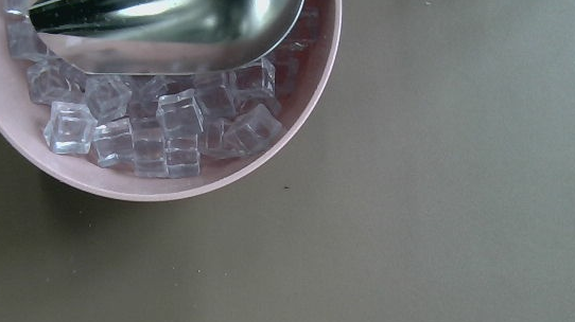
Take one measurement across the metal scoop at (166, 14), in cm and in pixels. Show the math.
True span ~ 14.6 cm
Edge pixels: (29, 14), (297, 14)
Span in pixels = 297 - 29 = 268 px
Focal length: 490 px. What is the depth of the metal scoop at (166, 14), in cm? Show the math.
Distance from the camera = focal length * true span / span in pixels = 490 * 14.6 / 268 = 26.7 cm
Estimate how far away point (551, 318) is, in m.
0.343
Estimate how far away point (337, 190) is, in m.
0.347
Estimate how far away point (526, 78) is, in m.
0.346
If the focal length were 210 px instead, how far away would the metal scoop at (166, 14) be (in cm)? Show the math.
Distance from the camera = focal length * true span / span in pixels = 210 * 14.6 / 268 = 11.4 cm
